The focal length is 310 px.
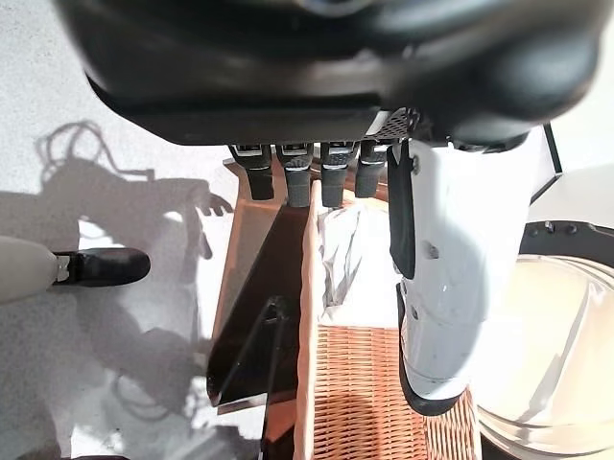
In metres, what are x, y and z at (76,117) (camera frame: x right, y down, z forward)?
(-0.400, -0.177, 0.507)

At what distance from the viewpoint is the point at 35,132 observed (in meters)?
0.480

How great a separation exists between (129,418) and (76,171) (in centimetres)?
43.6

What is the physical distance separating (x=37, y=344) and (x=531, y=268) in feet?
2.569

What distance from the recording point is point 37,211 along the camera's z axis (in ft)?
1.568

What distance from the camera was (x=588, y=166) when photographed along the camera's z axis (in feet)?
5.105

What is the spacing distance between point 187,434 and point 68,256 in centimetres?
40.4

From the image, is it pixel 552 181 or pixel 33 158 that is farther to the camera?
pixel 552 181

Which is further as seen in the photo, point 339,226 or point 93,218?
point 93,218

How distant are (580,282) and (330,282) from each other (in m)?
0.376

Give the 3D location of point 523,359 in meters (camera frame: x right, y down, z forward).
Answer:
(0.316, 0.209, 0.479)

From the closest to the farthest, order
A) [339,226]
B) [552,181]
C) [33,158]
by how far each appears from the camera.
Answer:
[339,226] < [33,158] < [552,181]

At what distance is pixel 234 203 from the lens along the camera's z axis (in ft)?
2.154

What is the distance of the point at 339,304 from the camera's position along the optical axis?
0.308m

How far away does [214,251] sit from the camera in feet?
2.064

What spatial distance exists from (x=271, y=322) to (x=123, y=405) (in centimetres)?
36.9

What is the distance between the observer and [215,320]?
62.7 cm

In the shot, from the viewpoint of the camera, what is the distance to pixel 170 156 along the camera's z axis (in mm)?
585

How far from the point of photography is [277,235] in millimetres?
402

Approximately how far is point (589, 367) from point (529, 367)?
0.084 metres

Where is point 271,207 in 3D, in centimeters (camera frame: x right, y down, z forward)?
(-10.5, -4.0, 69.9)

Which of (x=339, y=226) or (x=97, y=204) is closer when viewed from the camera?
(x=339, y=226)

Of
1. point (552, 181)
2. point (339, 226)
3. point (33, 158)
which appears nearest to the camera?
point (339, 226)
